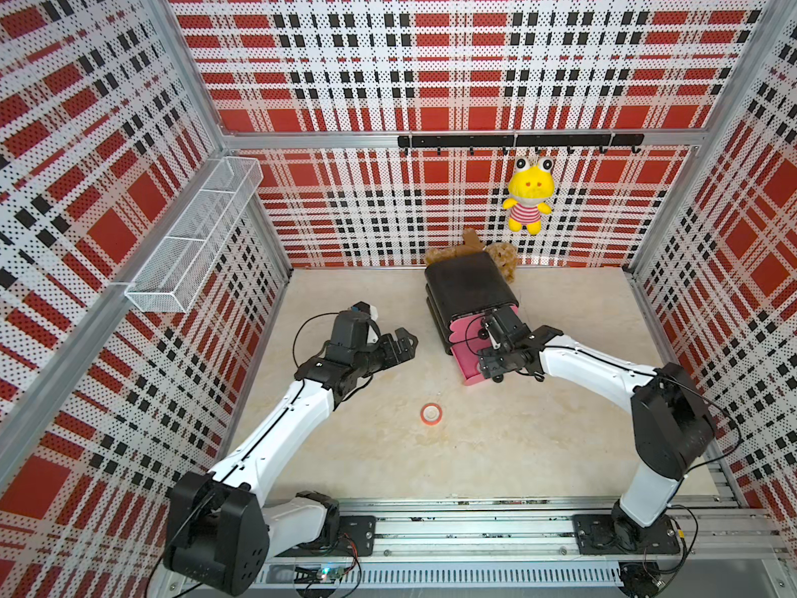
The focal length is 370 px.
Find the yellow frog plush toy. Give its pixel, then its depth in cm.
(530, 184), 93.5 cm
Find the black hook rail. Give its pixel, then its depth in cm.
(602, 140), 90.8 cm
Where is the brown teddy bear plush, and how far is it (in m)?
(504, 255), 1.154 m
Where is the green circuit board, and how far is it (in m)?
(301, 574), 0.738 m
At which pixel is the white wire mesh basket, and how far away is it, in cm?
(170, 281), 69.7 cm
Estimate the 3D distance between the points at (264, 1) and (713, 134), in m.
1.02
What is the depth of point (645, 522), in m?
0.62
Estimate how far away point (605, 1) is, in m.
0.72
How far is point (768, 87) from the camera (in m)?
0.77
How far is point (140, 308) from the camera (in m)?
0.64
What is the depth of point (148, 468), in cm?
70.3
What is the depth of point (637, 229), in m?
1.16
